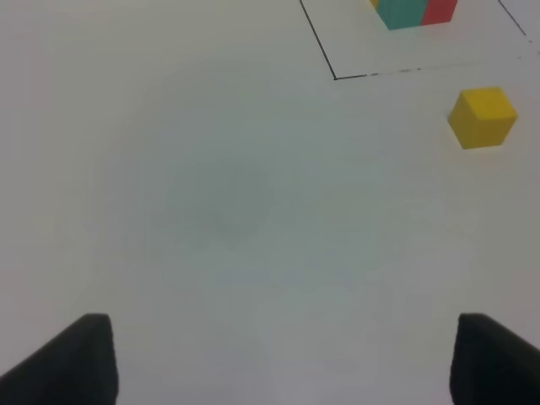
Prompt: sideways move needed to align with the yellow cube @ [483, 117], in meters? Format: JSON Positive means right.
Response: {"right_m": 0.184}

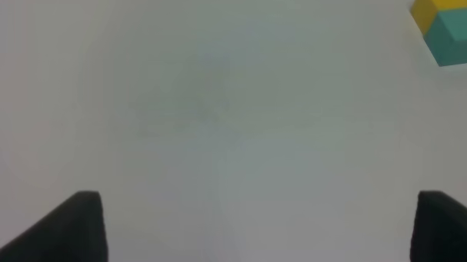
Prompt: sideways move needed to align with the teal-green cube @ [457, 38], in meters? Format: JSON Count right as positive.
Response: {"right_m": 0.191}

